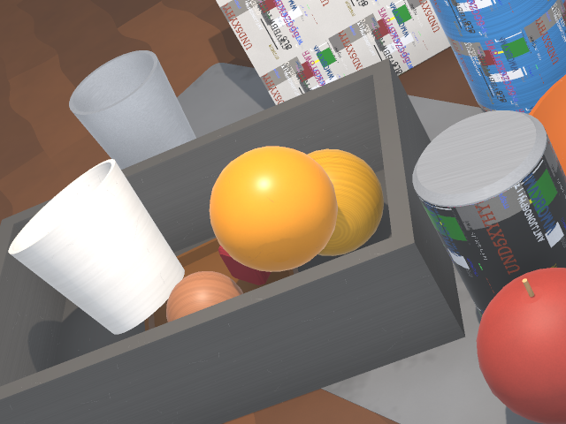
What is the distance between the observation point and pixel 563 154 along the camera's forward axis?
83.4 cm

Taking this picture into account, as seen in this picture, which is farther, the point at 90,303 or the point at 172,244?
the point at 172,244

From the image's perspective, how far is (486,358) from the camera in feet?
2.184

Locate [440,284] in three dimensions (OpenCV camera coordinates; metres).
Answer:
(0.088, 0.041, 0.757)

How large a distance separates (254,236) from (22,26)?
0.757 m

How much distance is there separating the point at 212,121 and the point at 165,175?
0.176 m

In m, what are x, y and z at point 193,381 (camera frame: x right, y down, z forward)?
(-0.052, 0.098, 0.788)

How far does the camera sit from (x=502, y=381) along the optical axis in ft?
2.159

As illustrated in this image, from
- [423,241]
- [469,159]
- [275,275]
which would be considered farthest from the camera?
[275,275]

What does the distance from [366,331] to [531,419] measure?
0.129 m

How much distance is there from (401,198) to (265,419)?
153 millimetres

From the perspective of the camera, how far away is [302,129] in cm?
90.9

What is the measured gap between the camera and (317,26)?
3.227 ft

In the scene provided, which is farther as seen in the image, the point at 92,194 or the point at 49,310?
the point at 49,310

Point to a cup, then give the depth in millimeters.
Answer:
[134, 116], 941 millimeters

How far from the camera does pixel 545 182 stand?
687mm

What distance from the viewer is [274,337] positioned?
2.522ft

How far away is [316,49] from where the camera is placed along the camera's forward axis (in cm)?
99.2
